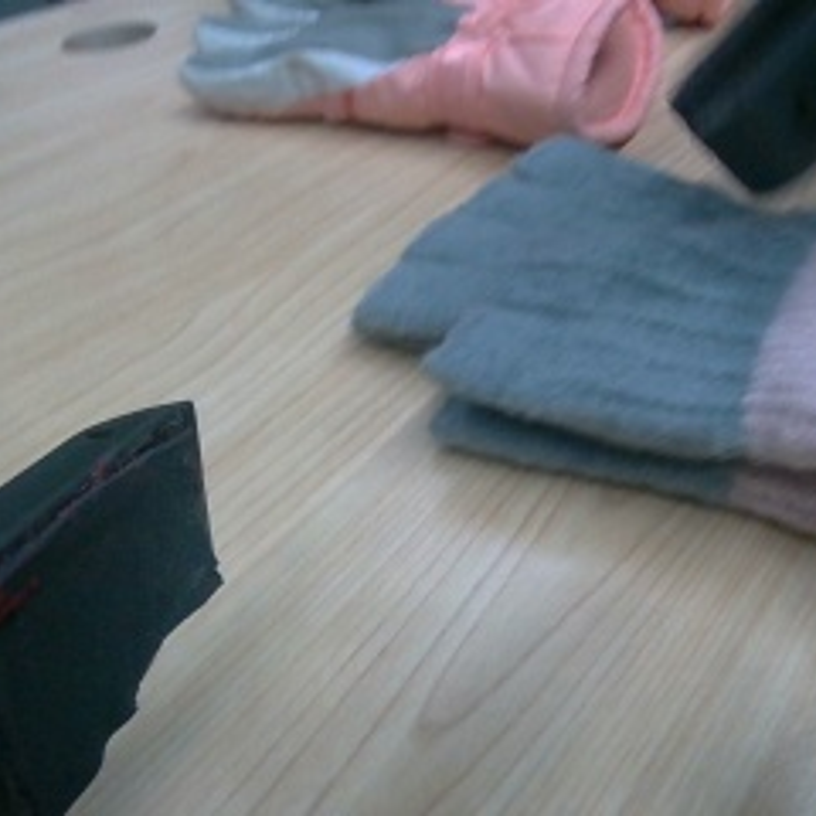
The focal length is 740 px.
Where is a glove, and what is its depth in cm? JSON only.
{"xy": [518, 73], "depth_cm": 24.2}
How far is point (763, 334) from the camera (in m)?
0.149
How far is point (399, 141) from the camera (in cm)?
28.5
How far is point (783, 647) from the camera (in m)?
0.129
